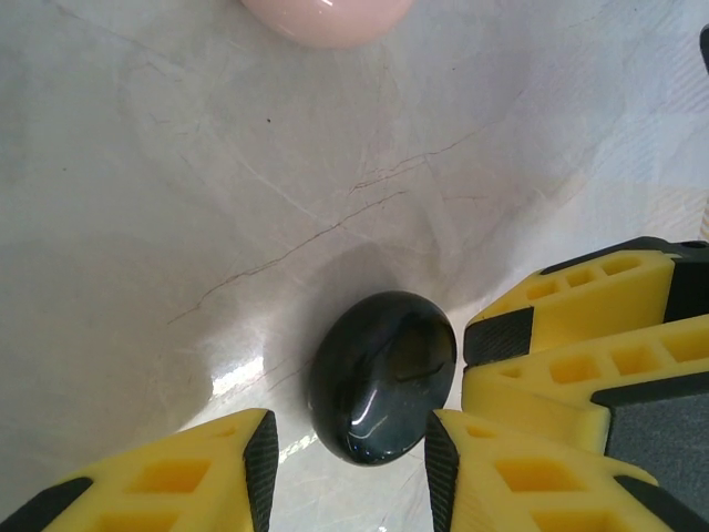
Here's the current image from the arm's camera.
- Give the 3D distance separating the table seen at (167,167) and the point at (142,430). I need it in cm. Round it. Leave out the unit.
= 5
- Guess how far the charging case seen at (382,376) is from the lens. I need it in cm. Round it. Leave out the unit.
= 11
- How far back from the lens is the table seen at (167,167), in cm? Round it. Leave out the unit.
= 8
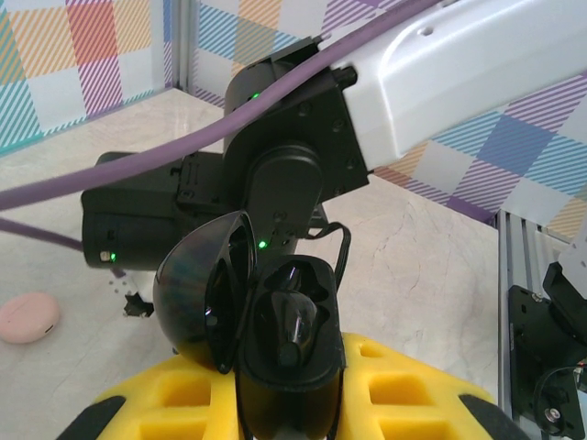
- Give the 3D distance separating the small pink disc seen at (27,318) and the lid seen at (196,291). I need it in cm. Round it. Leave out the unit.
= 36
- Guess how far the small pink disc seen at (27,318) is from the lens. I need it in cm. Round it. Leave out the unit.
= 33
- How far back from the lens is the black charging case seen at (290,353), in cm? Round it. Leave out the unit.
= 6
